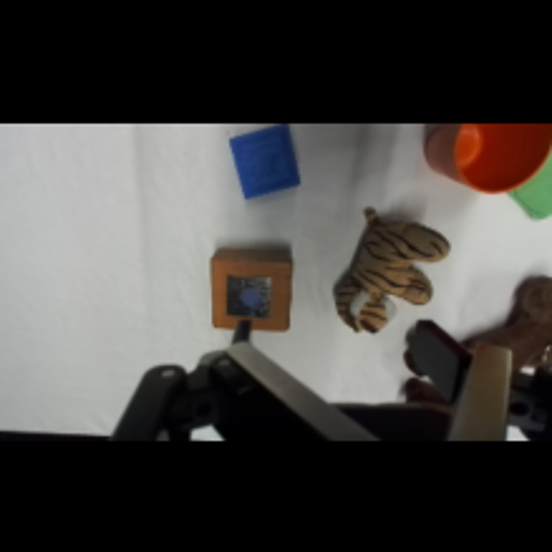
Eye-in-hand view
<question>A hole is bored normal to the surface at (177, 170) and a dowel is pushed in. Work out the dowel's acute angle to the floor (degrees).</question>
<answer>90</answer>
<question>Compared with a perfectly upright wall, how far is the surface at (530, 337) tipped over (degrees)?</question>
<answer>56</answer>
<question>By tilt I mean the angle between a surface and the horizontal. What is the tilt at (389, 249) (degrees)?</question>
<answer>43</answer>
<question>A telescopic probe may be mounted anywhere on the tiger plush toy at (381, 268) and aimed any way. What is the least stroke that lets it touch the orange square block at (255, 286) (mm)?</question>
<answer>51</answer>
